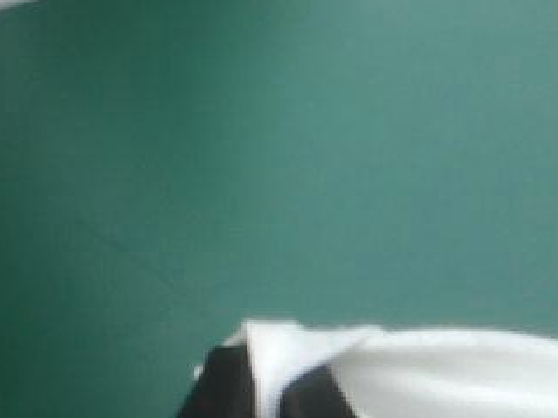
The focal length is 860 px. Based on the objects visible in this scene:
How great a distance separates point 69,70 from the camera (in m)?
0.63

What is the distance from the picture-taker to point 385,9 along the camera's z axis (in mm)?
654

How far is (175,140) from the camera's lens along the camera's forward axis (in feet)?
1.92

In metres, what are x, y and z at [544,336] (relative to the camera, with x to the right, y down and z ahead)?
(0.145, 0.070, 0.480)

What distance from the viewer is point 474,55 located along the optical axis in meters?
0.62

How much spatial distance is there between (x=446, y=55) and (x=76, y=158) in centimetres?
27.1

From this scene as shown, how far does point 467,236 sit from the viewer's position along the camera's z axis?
522 millimetres

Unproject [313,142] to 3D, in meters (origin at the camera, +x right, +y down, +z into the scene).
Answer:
(0.023, -0.045, 0.576)

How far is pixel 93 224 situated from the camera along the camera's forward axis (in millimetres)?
543

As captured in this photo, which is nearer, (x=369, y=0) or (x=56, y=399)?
(x=56, y=399)

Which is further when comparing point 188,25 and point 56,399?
point 188,25

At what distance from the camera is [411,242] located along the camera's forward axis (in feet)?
1.71

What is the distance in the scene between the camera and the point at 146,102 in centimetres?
60.8

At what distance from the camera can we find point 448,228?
1.729ft

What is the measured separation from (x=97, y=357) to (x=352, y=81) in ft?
0.86

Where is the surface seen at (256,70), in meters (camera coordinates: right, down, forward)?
(-0.016, -0.100, 0.621)

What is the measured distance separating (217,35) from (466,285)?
0.899ft

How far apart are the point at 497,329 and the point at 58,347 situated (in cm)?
24.5

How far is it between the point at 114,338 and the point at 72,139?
16.2 centimetres

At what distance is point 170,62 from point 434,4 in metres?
0.20
